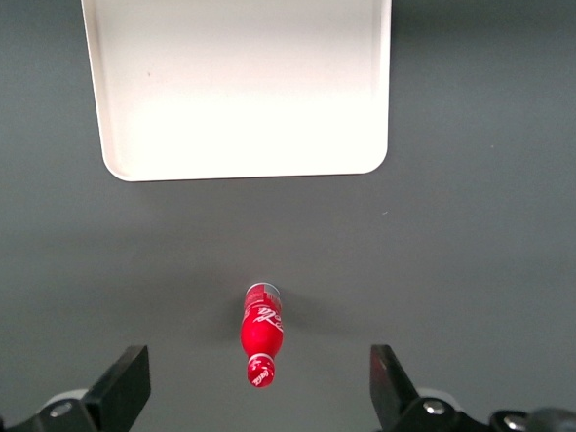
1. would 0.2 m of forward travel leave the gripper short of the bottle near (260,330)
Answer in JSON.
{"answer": true}
